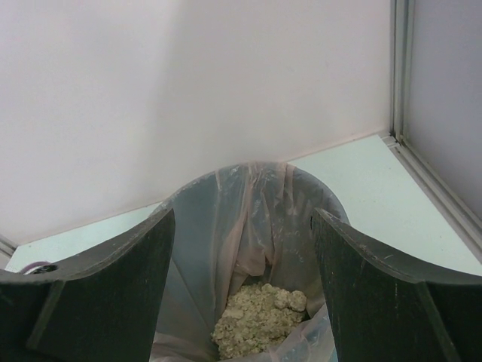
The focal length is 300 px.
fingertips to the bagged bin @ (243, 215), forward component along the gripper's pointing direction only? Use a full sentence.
The along-axis distance from the fingertips to the bagged bin @ (243, 215) works out to 122 mm.
